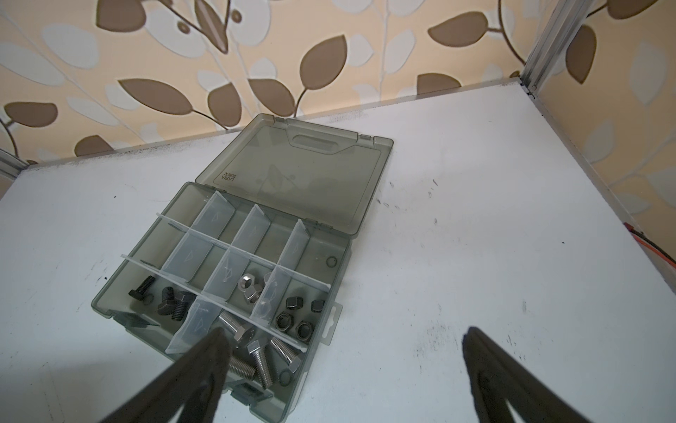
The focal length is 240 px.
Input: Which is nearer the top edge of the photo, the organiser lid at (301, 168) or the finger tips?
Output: the organiser lid at (301, 168)
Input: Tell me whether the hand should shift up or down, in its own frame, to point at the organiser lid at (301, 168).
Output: down
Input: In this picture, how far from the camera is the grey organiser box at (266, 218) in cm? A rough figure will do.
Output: 37 cm
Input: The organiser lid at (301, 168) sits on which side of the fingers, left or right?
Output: left
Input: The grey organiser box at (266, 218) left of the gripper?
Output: yep
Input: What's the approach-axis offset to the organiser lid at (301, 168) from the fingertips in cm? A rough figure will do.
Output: 36 cm
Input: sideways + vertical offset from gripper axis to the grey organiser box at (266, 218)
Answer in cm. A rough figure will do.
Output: 12 cm left, 10 cm down
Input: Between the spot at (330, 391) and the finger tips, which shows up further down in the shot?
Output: the spot at (330, 391)
